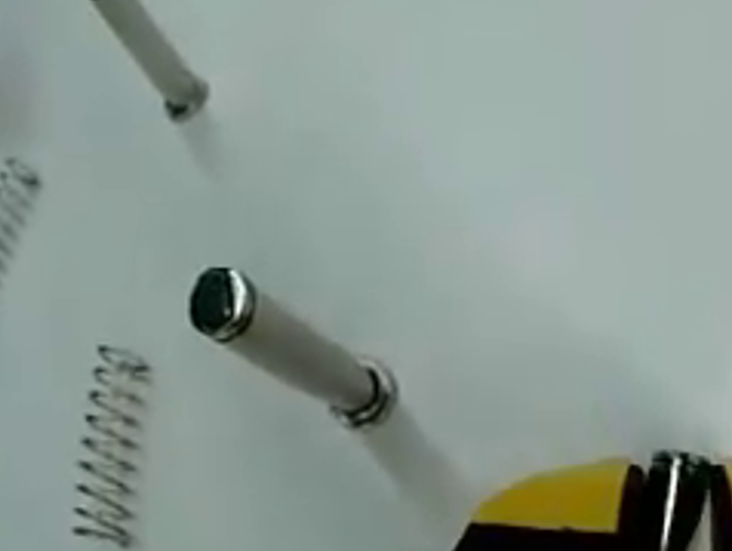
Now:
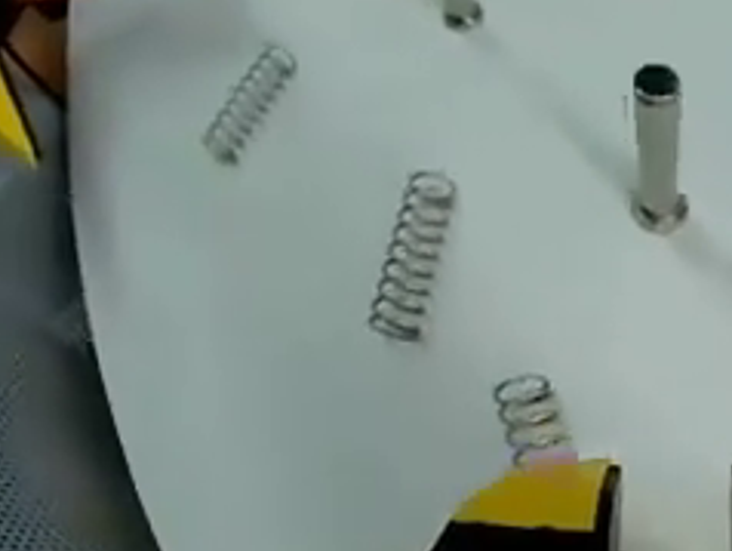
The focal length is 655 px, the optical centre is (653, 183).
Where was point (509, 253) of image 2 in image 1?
[216, 423]
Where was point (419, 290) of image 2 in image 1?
[137, 462]
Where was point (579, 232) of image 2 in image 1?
[288, 397]
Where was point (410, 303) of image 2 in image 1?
[131, 477]
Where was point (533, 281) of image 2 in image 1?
[240, 463]
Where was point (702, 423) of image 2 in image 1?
out of view
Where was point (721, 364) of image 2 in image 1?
out of view
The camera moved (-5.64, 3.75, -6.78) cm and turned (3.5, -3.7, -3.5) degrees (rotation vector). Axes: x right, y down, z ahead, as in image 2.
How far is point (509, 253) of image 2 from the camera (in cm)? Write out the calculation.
Match in image 1: (216, 423)
Lens distortion: too large to triangulate
Estimated depth ≈ 19.4 cm
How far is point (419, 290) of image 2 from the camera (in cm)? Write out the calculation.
Match in image 1: (137, 462)
Lens distortion: too large to triangulate
Estimated depth ≈ 18.7 cm
